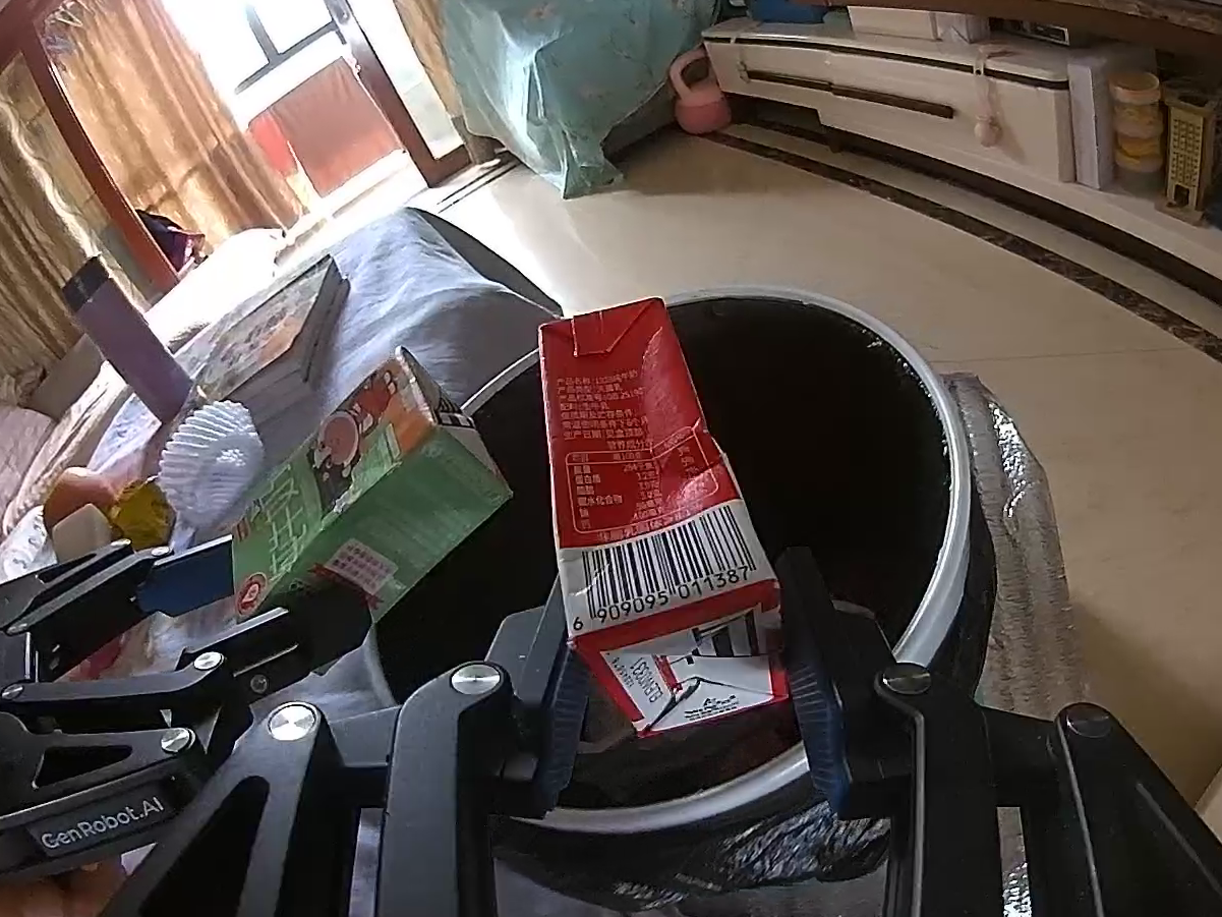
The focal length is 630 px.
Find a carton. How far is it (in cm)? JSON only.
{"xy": [667, 580], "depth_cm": 8.7}
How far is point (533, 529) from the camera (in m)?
0.233
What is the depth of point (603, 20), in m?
1.414
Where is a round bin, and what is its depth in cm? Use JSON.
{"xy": [836, 428], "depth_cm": 20.9}
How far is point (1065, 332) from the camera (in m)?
0.735
